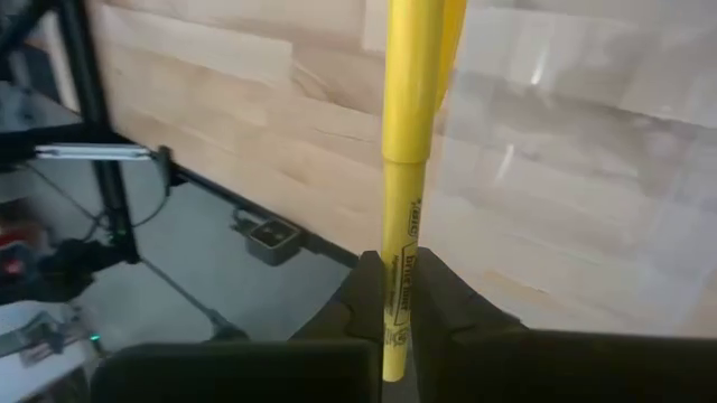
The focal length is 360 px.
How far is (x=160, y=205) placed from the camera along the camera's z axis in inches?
24.49

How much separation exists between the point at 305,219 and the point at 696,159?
331 mm

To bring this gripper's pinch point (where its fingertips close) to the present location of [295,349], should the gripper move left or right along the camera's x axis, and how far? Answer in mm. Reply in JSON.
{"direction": "left", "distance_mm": 16}

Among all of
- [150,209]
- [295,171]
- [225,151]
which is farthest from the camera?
[150,209]

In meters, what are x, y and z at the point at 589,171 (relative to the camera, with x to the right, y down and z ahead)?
(0.154, -0.021, 0.236)

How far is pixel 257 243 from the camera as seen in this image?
15.44 inches

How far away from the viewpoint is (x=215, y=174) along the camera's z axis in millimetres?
489

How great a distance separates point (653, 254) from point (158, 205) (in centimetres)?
66.2

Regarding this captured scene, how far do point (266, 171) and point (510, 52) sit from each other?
0.28 metres

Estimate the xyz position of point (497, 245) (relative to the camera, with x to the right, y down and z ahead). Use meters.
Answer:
(0.115, 0.033, 0.293)

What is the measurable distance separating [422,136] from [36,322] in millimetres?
5987

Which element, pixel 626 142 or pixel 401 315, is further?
pixel 626 142

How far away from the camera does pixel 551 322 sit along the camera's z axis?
289 millimetres

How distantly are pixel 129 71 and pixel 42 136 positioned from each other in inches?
6.86

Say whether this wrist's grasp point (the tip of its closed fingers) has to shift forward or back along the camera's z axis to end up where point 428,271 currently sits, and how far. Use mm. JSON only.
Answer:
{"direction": "back", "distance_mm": 21}

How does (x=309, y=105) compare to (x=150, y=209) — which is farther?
(x=150, y=209)

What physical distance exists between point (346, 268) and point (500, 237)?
0.17 metres

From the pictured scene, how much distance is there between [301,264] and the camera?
0.44m

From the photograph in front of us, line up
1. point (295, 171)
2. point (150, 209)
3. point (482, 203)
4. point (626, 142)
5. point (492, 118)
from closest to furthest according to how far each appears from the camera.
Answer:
point (626, 142), point (492, 118), point (482, 203), point (295, 171), point (150, 209)

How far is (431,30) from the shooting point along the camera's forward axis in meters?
0.07

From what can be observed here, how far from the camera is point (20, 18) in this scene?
0.49 meters

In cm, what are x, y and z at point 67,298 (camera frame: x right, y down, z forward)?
(-51.2, 16.8, 64.0)

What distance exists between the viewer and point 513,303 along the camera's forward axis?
303 mm

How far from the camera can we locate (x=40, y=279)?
0.60 meters

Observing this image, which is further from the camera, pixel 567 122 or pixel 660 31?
pixel 567 122

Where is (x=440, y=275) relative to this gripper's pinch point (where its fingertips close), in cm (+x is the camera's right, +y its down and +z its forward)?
(1.0, -0.2, -2.4)

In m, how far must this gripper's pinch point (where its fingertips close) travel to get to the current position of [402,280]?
0.02
